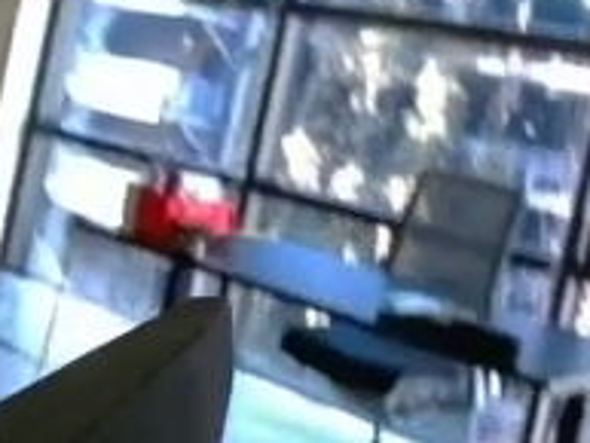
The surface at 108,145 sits 5.15 m from the camera.
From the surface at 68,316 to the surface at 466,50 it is 2.12 m.
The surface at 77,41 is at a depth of 5.31 m.
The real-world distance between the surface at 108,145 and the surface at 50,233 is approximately 0.56 m.
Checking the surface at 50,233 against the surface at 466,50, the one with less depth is the surface at 466,50.
